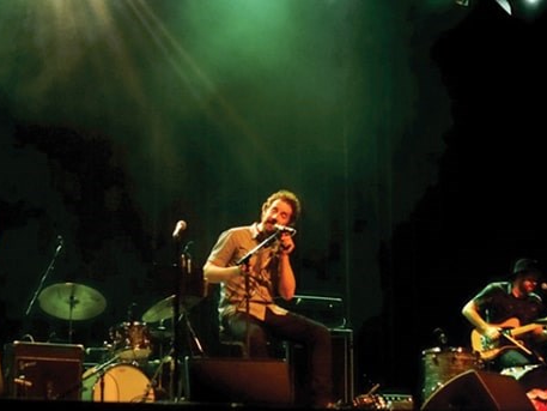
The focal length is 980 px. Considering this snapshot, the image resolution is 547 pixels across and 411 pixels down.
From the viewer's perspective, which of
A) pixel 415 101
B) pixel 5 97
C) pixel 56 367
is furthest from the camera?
pixel 415 101

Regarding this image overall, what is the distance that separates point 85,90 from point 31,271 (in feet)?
6.20

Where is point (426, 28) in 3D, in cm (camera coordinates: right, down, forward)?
(175, -202, 1122)

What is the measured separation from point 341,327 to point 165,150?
8.45ft

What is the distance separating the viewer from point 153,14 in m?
10.0

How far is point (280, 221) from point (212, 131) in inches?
116

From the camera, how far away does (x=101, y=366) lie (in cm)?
789

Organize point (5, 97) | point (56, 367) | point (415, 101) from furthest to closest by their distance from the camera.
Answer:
point (415, 101) → point (5, 97) → point (56, 367)

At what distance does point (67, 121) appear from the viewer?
9.71 metres

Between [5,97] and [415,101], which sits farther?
[415,101]

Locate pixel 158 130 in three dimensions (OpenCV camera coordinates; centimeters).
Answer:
(-117, -77, 998)

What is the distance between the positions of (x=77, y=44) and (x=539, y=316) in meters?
5.35

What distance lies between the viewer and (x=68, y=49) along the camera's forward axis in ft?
32.0

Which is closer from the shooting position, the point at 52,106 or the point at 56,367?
the point at 56,367

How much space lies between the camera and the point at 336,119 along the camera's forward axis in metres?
10.7

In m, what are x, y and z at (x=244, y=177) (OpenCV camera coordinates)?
(-0.30, -0.29, 10.25)

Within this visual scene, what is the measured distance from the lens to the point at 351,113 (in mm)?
10792

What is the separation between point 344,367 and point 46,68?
4211 millimetres

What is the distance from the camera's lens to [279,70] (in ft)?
34.7

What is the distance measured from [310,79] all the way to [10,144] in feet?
10.7

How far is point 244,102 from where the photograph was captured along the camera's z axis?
10.3m

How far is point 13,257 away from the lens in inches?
368

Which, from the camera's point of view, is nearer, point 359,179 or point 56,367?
point 56,367
